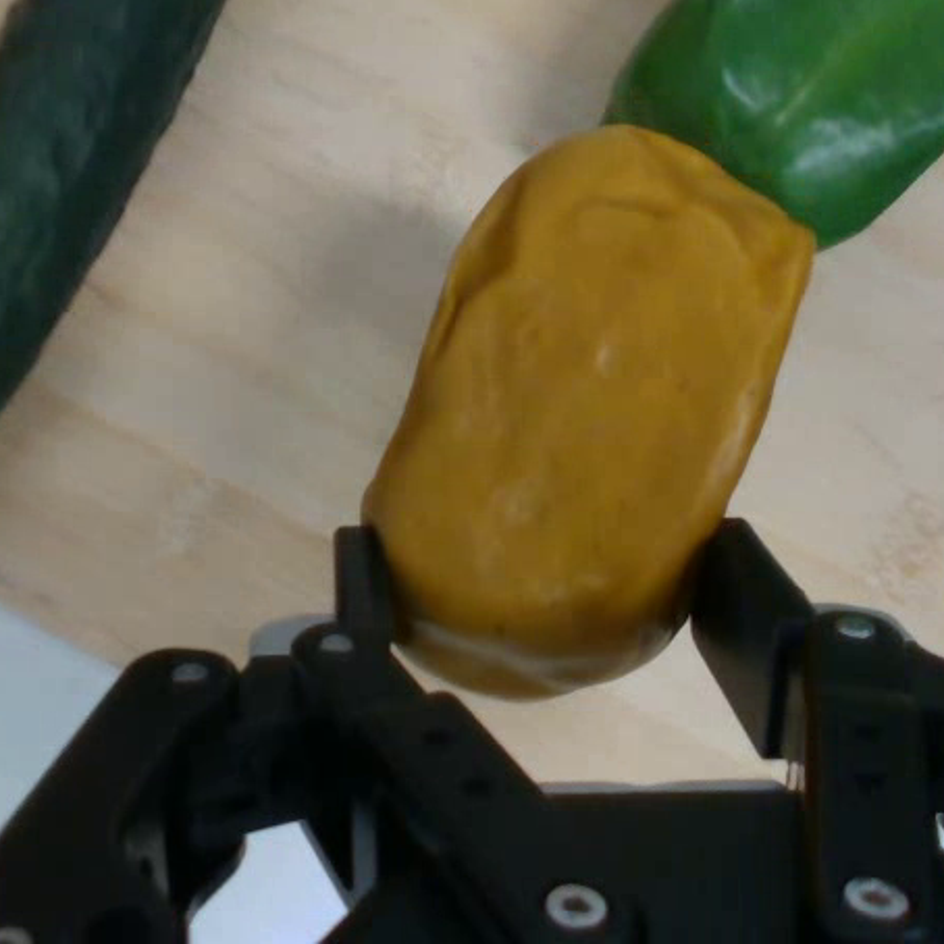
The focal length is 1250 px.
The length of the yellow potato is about 86 mm.
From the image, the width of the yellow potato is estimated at 47 mm.
